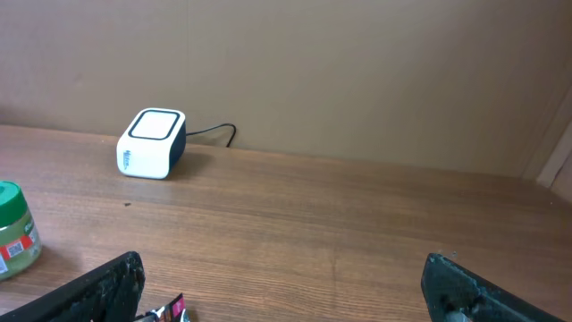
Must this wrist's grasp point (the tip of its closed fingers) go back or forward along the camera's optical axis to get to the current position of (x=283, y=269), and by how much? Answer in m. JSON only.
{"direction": "forward", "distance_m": 0.243}

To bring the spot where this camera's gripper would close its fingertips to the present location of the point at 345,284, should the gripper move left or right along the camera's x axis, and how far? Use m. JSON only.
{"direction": "right", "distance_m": 0.070}

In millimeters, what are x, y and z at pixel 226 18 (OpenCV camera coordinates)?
(-106, -263, 537)

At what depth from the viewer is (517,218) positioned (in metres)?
0.482

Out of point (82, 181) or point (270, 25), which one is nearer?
point (82, 181)

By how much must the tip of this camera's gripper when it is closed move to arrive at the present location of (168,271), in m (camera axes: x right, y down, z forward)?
(-0.127, 0.089, 0.225)

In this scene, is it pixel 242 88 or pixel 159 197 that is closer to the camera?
pixel 159 197

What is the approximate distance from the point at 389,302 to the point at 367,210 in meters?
0.173

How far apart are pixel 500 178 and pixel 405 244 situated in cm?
38.4

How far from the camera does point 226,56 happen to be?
0.566m

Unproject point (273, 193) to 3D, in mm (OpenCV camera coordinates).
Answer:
(-17, 56, 484)

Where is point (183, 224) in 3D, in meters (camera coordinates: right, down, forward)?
(-0.135, 0.088, 0.393)

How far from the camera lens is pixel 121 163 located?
19.01 inches

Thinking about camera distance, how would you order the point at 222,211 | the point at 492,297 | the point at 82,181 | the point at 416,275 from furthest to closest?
1. the point at 82,181
2. the point at 222,211
3. the point at 416,275
4. the point at 492,297

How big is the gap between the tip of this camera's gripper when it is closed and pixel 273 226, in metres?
0.317

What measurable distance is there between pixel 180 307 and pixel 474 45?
629mm

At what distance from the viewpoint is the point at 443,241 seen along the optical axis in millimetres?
412

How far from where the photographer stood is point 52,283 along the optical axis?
0.293 m

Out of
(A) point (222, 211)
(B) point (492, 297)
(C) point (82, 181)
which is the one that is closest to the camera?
(B) point (492, 297)

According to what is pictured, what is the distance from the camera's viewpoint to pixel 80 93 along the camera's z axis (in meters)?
0.615

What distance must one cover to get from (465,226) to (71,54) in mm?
791

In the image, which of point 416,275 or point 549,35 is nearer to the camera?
point 416,275

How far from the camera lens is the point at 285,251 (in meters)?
0.364

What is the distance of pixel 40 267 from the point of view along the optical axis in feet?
1.010

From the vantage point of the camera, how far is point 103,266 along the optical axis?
0.078 m

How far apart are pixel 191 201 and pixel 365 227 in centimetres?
26.2

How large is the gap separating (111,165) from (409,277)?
514 millimetres
